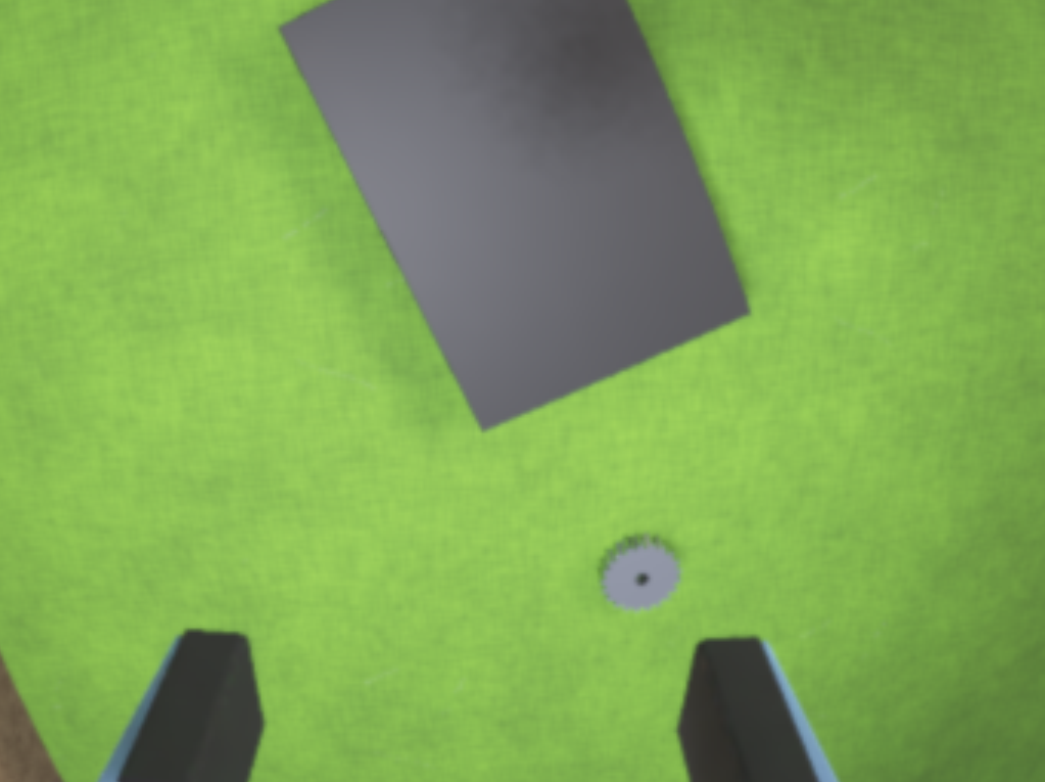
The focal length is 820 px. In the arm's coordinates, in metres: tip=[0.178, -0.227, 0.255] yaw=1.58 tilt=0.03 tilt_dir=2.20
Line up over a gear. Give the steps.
Gear: pixel (638, 571)
Where the gripper would land: (461, 238)
Error right in the image ≈ 0.094 m
Error up in the image ≈ -0.177 m
Image right, in the arm's axes = (cos(yaw), sin(yaw)) = (cos(1.58), sin(1.58)) = (-0.009, 1.000)
Image up, in the arm's axes = (-sin(yaw), cos(yaw)) = (-1.000, -0.009)
Move = error right × image right + error up × image up = 0.094 × (-0.009, 1.000) + (-0.177) × (-1.000, -0.009) = (0.176, 0.096) m
Goal = tip + move = (0.178, -0.227) + (0.176, 0.096) = (0.354, -0.131) m
Length of the move = √(0.176² + 0.096²) = 0.200 m
Lined up already (within 0.02 m)? 0.200 ≥ 0.02, so no
